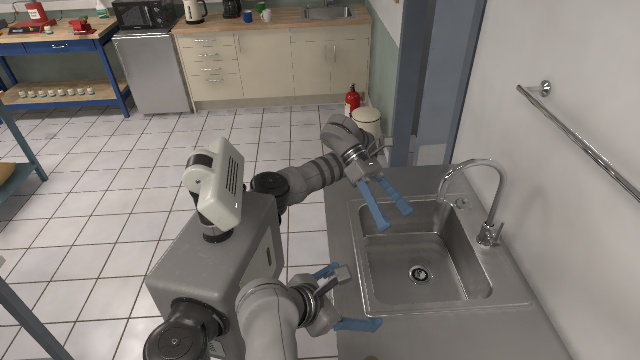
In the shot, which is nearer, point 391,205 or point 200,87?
point 391,205

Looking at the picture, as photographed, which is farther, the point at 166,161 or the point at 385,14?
the point at 166,161

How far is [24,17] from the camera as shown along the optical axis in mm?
3951

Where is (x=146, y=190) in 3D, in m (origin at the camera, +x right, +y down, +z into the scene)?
(-1.414, 0.086, 3.068)

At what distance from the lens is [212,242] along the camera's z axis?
0.822m

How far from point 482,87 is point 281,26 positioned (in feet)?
8.406

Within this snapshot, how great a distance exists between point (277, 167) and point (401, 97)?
3.912 feet

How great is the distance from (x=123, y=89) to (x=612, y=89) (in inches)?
170.83

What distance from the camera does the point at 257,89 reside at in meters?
3.945

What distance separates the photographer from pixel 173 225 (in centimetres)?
273.6

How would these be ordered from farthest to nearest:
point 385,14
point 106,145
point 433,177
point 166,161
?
point 106,145, point 166,161, point 385,14, point 433,177

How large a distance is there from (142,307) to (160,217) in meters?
0.778

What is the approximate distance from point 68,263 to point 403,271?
2.248 metres

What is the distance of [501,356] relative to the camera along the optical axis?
3.311 feet

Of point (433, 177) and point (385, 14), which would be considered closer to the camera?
point (433, 177)

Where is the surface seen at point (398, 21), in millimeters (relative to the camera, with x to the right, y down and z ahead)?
(550, -1111, 2639)

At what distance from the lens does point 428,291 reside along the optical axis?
137.4cm

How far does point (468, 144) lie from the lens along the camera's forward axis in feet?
5.192

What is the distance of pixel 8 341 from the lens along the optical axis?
2064 mm

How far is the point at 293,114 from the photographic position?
400.4cm

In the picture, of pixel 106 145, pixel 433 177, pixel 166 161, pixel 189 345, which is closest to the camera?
pixel 189 345

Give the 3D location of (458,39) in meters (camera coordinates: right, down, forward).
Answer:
(0.919, -0.932, 2.498)

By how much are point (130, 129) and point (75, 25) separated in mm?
1027
